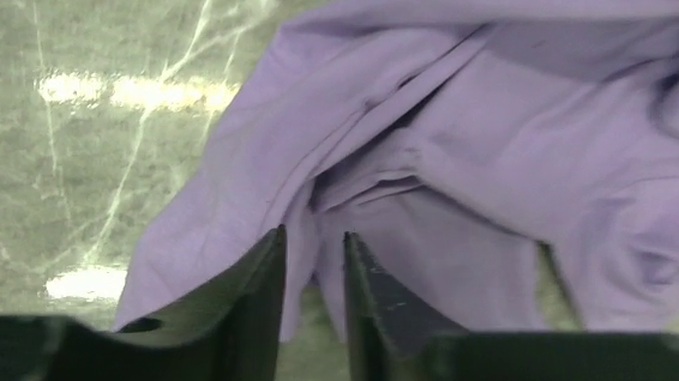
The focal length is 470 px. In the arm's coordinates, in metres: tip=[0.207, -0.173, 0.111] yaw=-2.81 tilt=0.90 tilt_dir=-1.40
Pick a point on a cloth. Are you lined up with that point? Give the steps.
Cloth: at (506, 97)
Spot straight below the gripper: (292, 223)
Offset right in the image ≈ 0.114 m
Offset up in the image ≈ 0.065 m
Image right, in the arm's axes = (cos(yaw), sin(yaw)) = (cos(-2.81), sin(-2.81)) = (-0.946, -0.326)
Image up, in the arm's axes = (-sin(yaw), cos(yaw)) = (0.326, -0.946)
Move = offset right × image right + offset up × image up = 0.114 × (-0.946, -0.326) + 0.065 × (0.326, -0.946) = (-0.087, -0.099) m
Target = tip + move = (0.207, -0.173) + (-0.087, -0.099) = (0.120, -0.272) m
Length of the move = √((-0.087)² + (-0.099)²) = 0.132 m
Lined up (within 0.02 m)? 0.132 ≥ 0.02, so no
